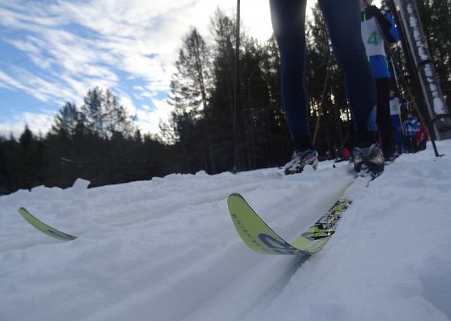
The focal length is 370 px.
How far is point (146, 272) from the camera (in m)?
1.31
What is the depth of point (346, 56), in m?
2.32
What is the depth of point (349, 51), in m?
2.31
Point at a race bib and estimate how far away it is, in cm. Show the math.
Location: (372, 38)
Edge pixels: (367, 20), (377, 55)
Size in the image = sqrt((377 - 367)**2 + (55 - 20)**2) = 36 px
Physical size ~ 36.0 cm
Distance = focal length * physical size / size in the image = 370 * 36.0 / 36 = 370.0 cm
